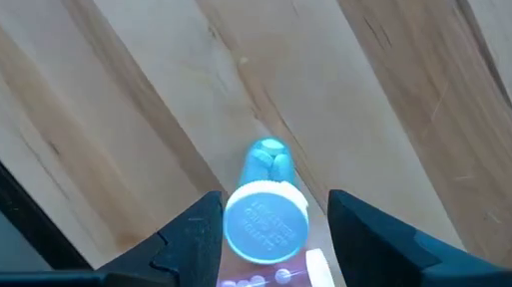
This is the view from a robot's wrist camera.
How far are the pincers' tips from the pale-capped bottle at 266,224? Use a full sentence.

From the end effector fingertips to the pale-capped bottle at 266,224 it is 1.2 cm.

